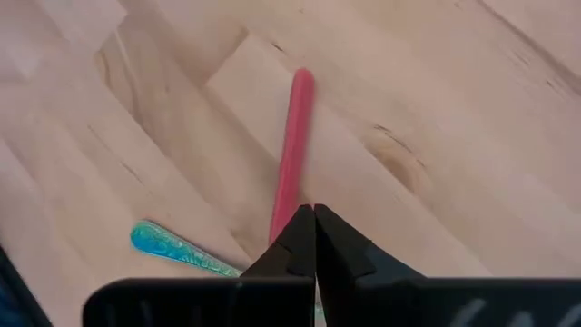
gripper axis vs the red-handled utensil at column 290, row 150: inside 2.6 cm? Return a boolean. True
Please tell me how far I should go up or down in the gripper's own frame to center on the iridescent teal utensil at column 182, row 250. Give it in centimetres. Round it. Down 6 cm.
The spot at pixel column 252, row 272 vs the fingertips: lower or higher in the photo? Lower.
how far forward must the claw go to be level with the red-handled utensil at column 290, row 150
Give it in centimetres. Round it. Around 6 cm.
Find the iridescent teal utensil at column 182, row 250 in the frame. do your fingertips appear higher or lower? Higher.
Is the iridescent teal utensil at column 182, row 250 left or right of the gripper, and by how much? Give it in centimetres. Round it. Left 8 cm.
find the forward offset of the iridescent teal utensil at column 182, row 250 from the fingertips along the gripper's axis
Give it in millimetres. Around 55 mm.
